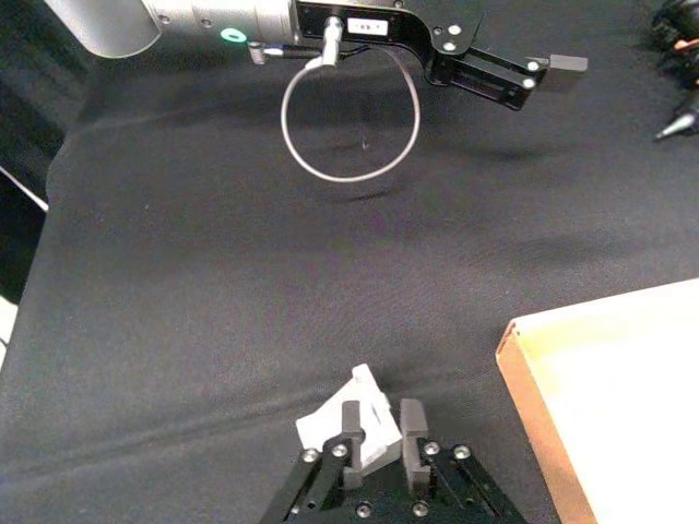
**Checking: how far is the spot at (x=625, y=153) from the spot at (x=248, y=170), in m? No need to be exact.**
0.27 m.

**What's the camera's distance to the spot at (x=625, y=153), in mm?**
302 mm.

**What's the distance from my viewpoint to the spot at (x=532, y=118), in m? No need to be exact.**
0.33 m.

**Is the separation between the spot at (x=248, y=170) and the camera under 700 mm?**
Yes.

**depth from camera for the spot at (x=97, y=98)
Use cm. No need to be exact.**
37 cm.

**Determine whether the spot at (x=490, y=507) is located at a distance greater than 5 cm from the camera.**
Yes.

